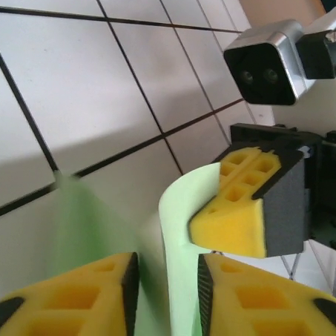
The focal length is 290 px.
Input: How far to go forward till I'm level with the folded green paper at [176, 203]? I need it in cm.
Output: The folded green paper at [176, 203] is 5.1 cm ahead.
